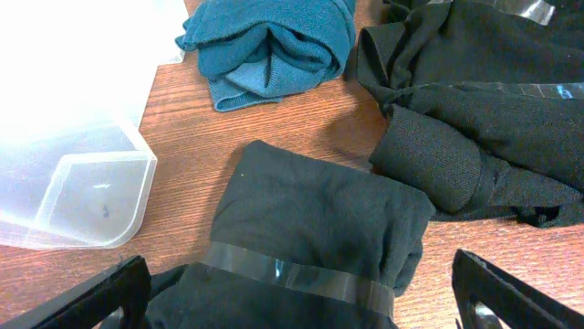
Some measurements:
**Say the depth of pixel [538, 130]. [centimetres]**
15.2 centimetres

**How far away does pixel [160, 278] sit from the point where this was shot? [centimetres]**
17.6 centimetres

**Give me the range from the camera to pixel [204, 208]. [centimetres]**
20.0 centimetres

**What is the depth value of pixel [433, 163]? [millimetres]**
156 millimetres

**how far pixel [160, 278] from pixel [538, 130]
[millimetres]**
225 millimetres

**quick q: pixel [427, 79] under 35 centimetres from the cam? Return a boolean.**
true

